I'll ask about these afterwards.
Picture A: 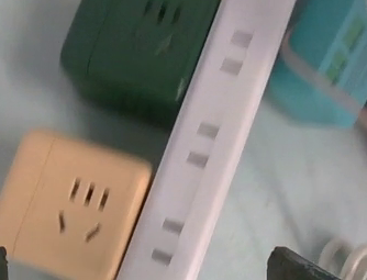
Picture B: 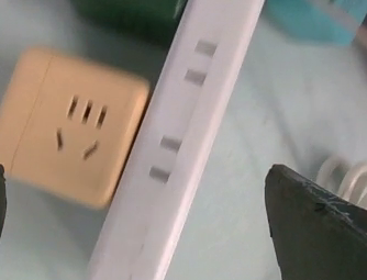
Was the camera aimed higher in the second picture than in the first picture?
no
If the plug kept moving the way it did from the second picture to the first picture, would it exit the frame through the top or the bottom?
the bottom
